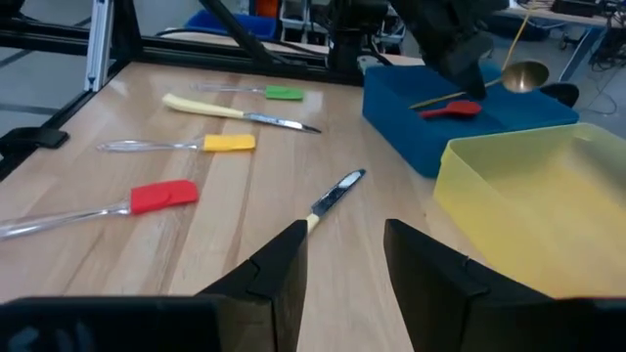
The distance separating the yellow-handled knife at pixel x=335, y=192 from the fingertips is 23.6 centimetres.
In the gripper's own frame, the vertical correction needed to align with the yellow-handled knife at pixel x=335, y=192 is 8.0 centimetres down.
